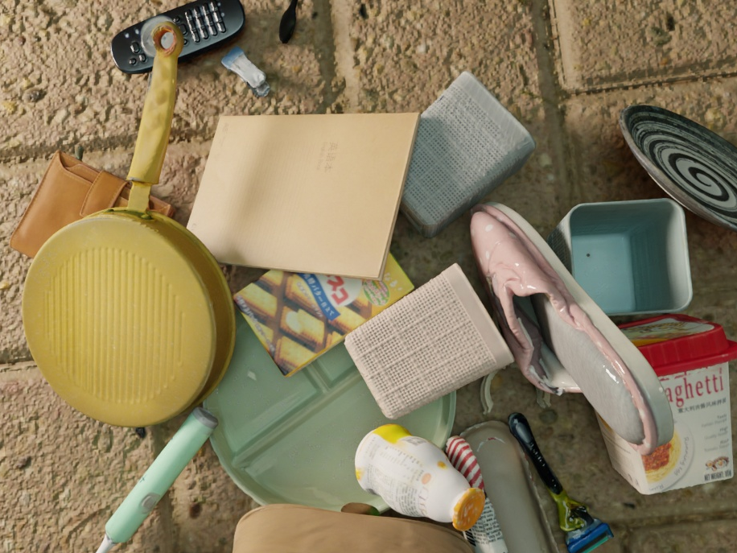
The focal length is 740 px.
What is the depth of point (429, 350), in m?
0.571
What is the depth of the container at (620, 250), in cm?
62.6
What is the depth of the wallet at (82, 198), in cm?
70.8
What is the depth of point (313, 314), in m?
0.639
